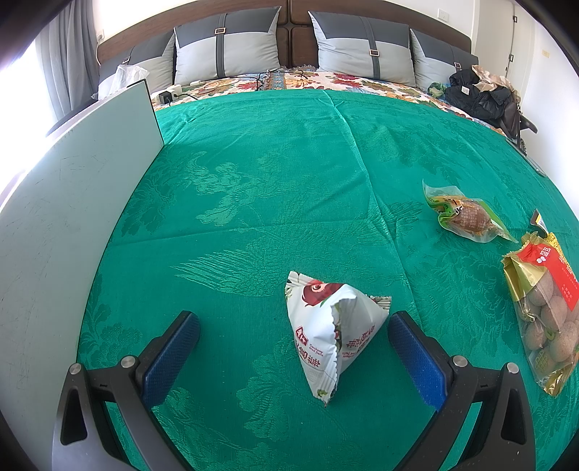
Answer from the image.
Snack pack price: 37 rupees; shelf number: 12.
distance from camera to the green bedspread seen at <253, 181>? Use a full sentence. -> The z-distance from the camera to the green bedspread seen at <253, 181> is 177 mm.
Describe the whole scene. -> A gripper with two dark fingers reaches over a surface covered in a shiny green patterned cloth, with a small white and red packet between the fingers. Two more packets lie to the right, and a plain white surface stands on the left. In the background there are grey cushions against a brown headboard and a floral cloth.
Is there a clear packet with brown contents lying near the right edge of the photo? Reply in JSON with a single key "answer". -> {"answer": "yes"}
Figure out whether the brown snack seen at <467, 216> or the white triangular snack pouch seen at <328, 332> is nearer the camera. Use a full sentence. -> Comparing the white triangular snack pouch seen at <328, 332> with the brown snack seen at <467, 216>, the nearer to the camera is the white triangular snack pouch.
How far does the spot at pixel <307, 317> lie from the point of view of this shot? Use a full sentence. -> Measured from the camera, the spot at pixel <307, 317> is 84 mm away.
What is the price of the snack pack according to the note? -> 37 rupees
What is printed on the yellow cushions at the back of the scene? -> The cushions at the back are not yellow; they are light and dark grey with a buckled strap design.
